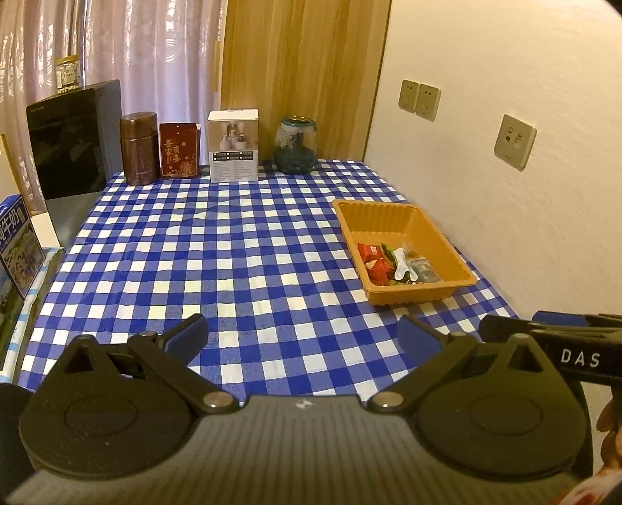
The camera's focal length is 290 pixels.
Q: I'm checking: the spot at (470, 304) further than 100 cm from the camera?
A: no
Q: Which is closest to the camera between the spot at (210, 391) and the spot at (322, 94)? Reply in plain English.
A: Comparing the spot at (210, 391) and the spot at (322, 94), the smaller distance from the camera belongs to the spot at (210, 391).
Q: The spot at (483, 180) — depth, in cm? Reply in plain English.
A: The spot at (483, 180) appears at a camera distance of 52.7 cm.
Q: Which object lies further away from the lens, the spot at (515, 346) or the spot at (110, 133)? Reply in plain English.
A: Between the spot at (515, 346) and the spot at (110, 133), the greater distance from the camera belongs to the spot at (110, 133).
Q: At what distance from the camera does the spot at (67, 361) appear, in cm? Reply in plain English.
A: In camera coordinates, the spot at (67, 361) has a depth of 6.2 cm.
